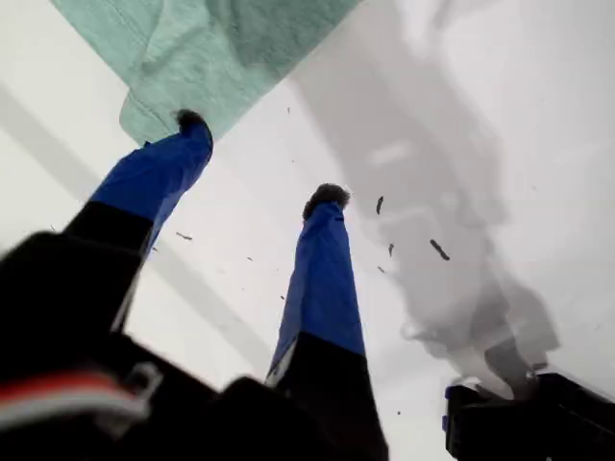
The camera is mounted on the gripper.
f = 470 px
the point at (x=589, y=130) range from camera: 18 centimetres
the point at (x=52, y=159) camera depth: 29 centimetres
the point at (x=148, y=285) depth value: 35 centimetres
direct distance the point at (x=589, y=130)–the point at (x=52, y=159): 28 centimetres
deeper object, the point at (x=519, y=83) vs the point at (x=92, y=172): the point at (x=92, y=172)
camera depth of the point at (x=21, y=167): 30 centimetres
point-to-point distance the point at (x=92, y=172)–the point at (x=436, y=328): 23 centimetres
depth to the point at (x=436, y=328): 28 centimetres
